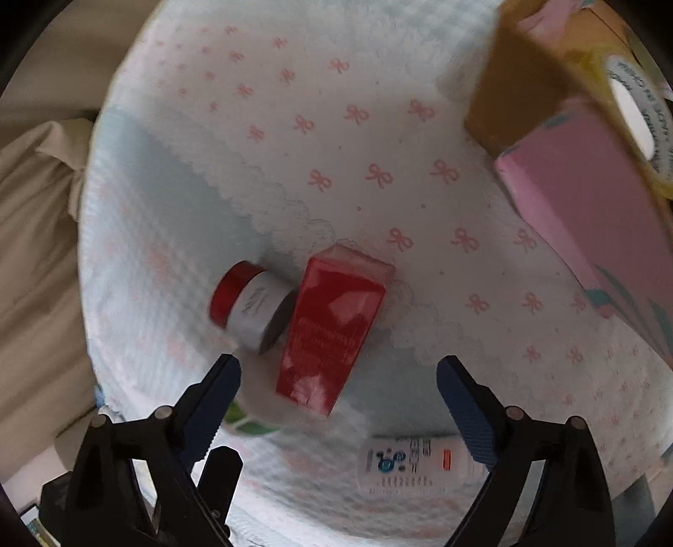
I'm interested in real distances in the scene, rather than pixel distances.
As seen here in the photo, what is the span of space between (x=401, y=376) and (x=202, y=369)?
20.3cm

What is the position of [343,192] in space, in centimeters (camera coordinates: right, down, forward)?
(0.4, -5.4, 14.4)

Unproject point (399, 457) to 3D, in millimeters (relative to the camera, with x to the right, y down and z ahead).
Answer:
(48, 132, 163)

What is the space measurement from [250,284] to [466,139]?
0.512ft

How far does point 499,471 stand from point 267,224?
174 millimetres

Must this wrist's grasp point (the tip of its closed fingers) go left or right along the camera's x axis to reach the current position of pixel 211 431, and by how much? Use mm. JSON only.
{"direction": "left", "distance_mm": 47}

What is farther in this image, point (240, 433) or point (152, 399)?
point (152, 399)

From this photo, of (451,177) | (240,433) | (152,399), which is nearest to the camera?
(451,177)

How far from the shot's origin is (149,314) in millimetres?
248

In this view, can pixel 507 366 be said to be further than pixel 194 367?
No

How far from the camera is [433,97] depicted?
0.358ft

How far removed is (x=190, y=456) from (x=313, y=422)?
169 millimetres

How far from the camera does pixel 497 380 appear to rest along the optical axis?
0.147 meters

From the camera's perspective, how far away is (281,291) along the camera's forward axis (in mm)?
160

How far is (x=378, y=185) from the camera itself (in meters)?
0.137

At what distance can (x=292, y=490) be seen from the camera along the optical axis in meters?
0.271

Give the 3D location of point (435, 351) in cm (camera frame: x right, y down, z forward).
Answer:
(6.4, 4.3, 15.6)

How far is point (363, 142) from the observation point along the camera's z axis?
13.1cm

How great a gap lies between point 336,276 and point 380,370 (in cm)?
8.5

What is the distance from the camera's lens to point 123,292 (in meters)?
0.261

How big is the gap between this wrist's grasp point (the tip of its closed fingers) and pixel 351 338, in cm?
1.2

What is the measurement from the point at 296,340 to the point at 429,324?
81mm

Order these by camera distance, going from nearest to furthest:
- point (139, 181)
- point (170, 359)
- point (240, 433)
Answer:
point (240, 433)
point (139, 181)
point (170, 359)

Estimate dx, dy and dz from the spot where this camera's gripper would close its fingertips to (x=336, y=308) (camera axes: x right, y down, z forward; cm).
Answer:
(-0.1, -2.5, 0.2)

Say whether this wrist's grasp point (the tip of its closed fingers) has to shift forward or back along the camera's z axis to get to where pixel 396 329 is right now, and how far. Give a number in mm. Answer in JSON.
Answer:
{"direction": "forward", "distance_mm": 31}

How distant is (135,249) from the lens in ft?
0.743

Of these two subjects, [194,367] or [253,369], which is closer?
[253,369]
